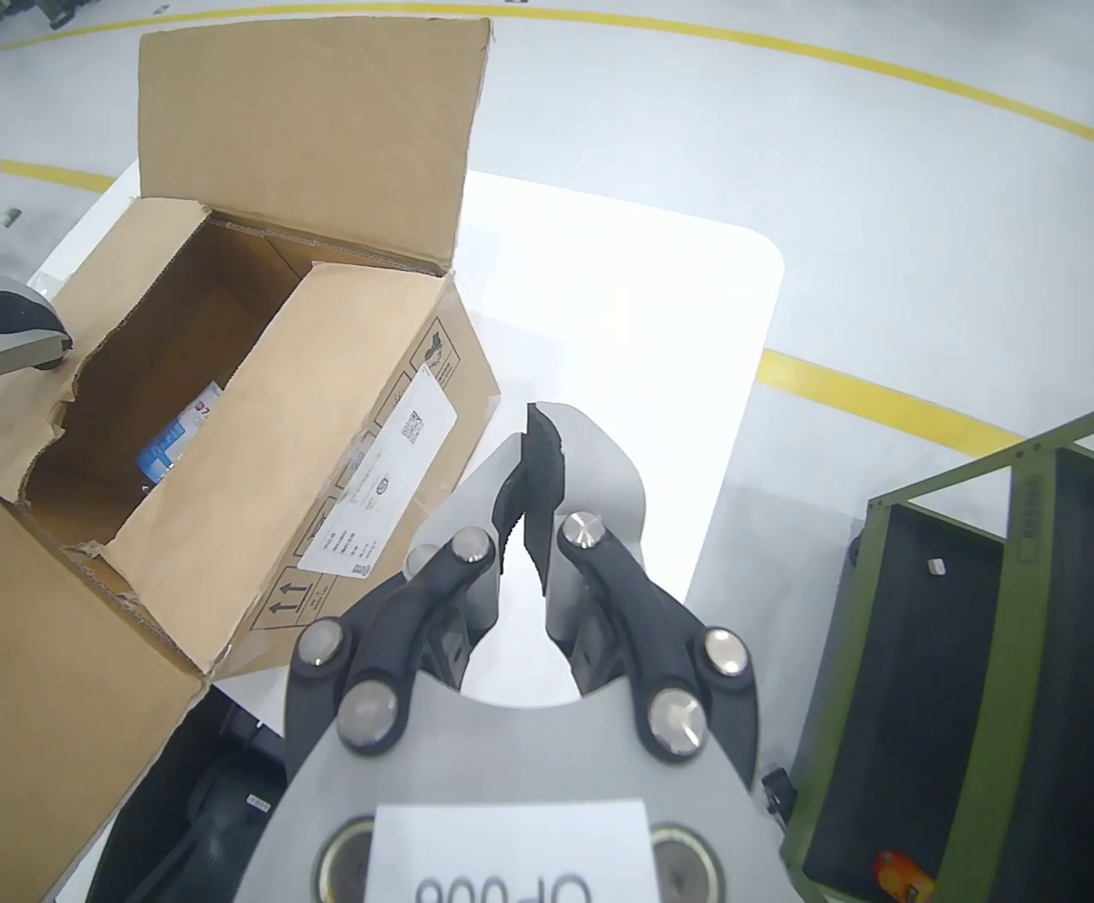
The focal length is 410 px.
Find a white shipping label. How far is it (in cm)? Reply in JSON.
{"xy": [347, 546], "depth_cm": 24.5}
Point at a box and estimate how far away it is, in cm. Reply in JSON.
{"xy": [279, 264], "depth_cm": 31.0}
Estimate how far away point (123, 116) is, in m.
1.882
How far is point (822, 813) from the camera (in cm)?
59.0
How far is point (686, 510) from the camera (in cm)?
32.7
